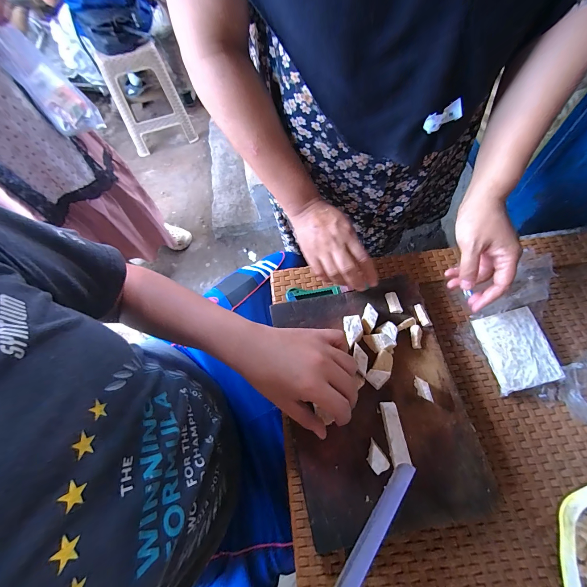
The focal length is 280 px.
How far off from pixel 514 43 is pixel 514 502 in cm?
51.8

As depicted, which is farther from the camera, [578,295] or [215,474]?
[578,295]

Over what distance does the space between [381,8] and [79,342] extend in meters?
0.387

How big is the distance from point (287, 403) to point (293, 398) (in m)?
0.013

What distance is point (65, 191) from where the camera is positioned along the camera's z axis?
828mm

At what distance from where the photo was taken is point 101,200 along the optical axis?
90.1 centimetres

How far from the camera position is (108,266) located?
33.3 cm

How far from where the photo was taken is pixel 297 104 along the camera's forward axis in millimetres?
336

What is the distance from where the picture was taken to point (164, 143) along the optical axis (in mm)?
1721

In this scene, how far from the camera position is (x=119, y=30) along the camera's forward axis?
1.231m

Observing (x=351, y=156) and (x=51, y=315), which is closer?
(x=51, y=315)

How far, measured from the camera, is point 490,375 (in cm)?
40.5

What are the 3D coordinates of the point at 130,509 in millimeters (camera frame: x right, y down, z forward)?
(-134, 177, 228)

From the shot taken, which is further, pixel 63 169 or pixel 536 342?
pixel 63 169

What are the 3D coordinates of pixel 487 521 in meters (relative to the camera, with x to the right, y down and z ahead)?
(0.237, 0.278, 0.340)

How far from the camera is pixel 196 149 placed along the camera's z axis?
67.11 inches

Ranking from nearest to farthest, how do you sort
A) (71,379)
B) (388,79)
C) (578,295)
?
(71,379), (388,79), (578,295)

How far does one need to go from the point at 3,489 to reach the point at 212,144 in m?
1.755

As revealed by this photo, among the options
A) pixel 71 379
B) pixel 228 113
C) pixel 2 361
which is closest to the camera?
pixel 2 361

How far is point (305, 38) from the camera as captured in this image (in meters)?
0.272

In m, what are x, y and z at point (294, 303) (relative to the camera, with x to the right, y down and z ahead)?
(0.001, 0.015, 0.426)

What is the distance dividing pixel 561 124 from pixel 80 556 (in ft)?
2.440

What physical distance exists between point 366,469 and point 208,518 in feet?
0.645
